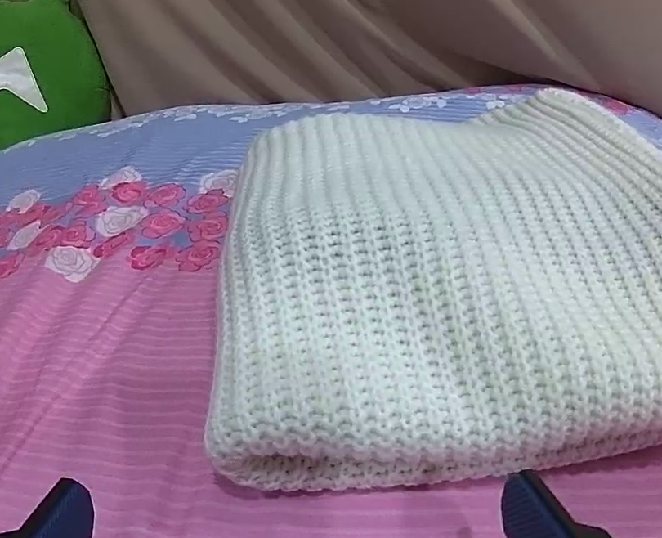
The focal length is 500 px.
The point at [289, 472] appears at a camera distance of 14.3 cm.
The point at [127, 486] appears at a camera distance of 14.8 cm.
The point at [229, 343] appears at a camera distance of 15.9 cm.
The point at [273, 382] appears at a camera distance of 14.3 cm.
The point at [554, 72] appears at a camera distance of 50.2 cm.
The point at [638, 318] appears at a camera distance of 14.9 cm.
